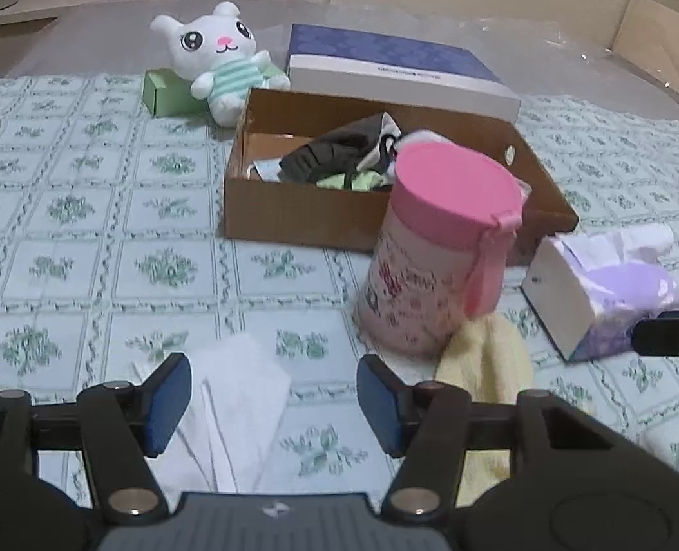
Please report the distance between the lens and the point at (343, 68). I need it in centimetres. About 64.1 centimetres.
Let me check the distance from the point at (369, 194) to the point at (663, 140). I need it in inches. About 35.4 inches.
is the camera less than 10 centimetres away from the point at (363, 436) No.
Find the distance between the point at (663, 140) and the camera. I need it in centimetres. About 87.6 centimetres.
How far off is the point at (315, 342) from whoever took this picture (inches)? About 13.9 inches.
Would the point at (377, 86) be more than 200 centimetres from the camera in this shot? No.
